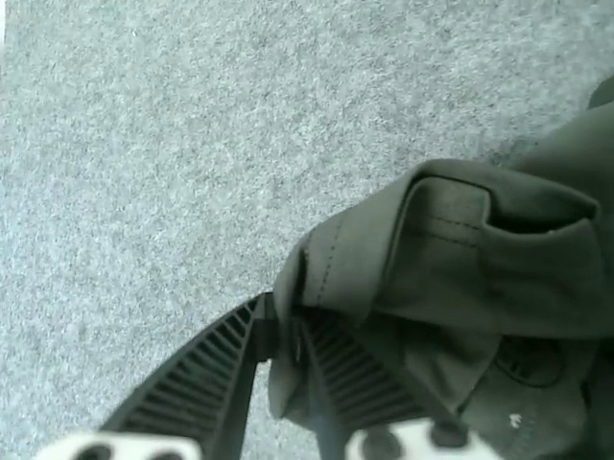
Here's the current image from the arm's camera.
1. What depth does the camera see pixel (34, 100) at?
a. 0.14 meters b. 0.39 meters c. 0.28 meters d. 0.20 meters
b
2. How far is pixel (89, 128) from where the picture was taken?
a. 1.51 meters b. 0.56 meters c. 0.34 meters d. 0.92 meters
c
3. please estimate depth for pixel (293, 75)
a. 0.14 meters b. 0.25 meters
b
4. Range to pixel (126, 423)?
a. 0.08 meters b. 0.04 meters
a
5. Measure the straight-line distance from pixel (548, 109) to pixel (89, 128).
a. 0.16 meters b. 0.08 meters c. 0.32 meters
c
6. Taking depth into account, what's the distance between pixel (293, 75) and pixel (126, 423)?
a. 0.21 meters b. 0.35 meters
a
